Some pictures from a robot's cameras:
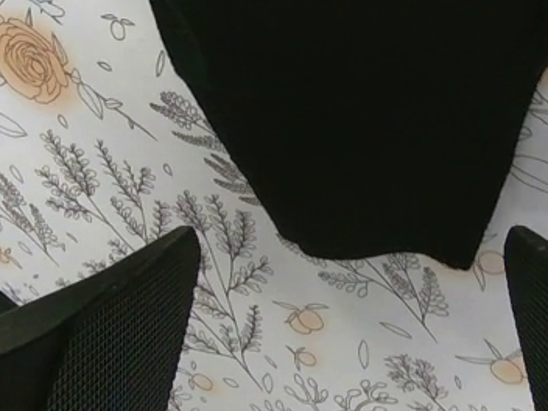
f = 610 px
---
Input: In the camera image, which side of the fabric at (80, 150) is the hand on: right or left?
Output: right
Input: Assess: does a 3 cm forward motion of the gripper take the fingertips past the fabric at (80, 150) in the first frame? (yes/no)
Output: no
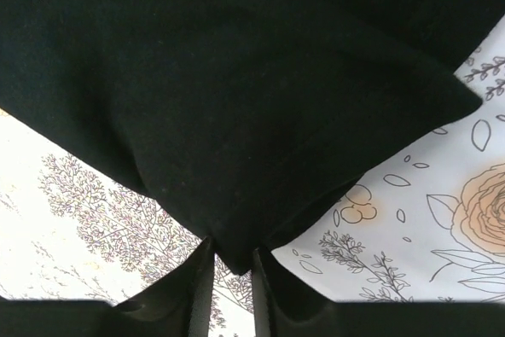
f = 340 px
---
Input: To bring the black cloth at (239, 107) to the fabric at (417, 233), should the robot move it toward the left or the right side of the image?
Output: right
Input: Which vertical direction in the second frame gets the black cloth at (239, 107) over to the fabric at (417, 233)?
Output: down
